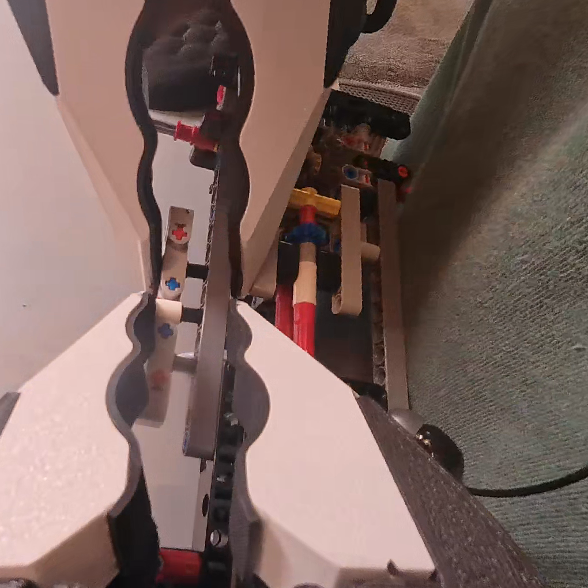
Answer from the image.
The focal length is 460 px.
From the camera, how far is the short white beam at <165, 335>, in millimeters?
It's about 136 mm away.
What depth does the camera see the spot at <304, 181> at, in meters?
0.189 m from the camera.
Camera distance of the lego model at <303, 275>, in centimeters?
16.4 cm, roughly.
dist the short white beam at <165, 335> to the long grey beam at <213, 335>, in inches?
Around 0.6 in, point to point.
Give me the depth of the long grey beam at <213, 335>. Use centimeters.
The depth is 14.0 cm.
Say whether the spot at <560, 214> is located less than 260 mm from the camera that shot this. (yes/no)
yes
